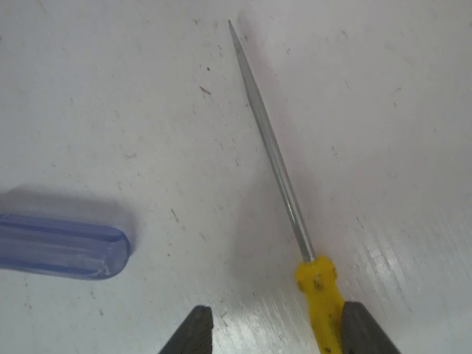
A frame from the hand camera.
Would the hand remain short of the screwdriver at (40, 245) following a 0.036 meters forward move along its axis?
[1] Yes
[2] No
2

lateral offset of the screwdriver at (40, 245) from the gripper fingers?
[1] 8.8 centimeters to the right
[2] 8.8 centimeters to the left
2

